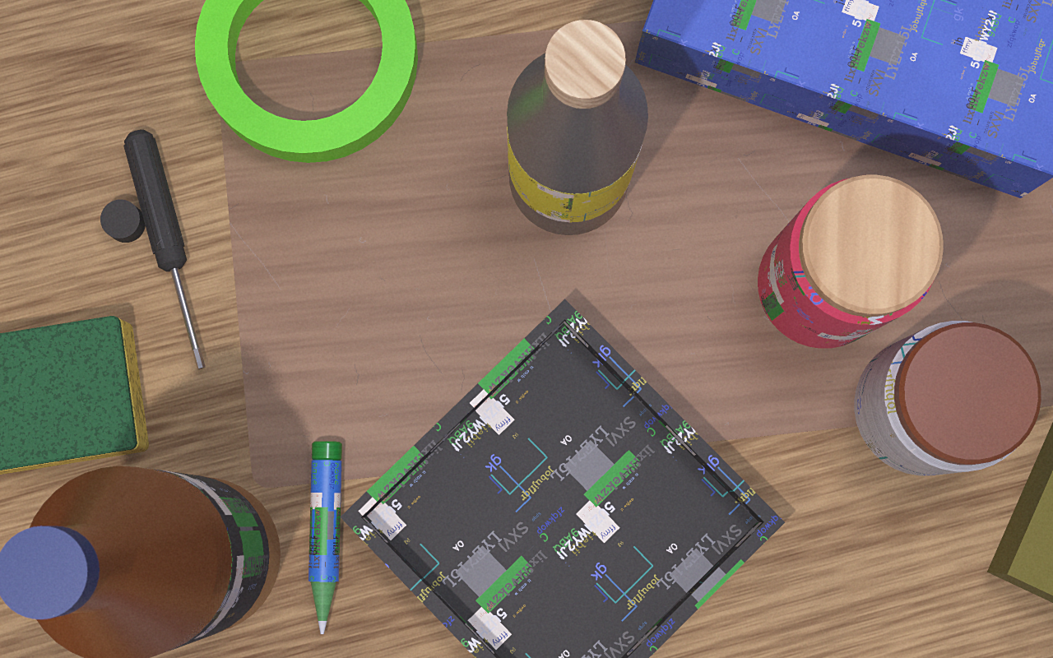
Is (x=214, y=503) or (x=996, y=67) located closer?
(x=214, y=503)

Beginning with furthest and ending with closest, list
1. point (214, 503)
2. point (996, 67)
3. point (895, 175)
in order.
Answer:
point (895, 175)
point (996, 67)
point (214, 503)

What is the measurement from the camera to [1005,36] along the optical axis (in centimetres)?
85.3

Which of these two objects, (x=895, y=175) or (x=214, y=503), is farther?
(x=895, y=175)

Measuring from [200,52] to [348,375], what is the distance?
0.174m

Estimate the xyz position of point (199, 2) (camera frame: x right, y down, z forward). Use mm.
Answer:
(-165, -165, 917)

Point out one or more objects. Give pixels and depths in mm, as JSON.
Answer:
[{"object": "marker", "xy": [325, 525], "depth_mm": 874}]

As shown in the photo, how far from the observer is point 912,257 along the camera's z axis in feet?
2.517

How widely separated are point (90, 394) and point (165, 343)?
0.172ft

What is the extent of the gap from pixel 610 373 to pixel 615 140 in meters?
0.178

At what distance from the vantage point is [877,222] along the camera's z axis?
0.769 meters

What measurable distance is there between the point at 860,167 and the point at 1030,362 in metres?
0.156

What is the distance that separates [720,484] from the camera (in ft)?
2.911

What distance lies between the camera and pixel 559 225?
2.880 ft

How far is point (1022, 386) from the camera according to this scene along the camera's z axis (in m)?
0.796

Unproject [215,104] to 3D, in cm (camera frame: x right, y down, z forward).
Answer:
(-15.2, -10.9, 88.6)

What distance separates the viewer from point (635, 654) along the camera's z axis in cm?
85.5

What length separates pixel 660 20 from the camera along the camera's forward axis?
85.3 centimetres
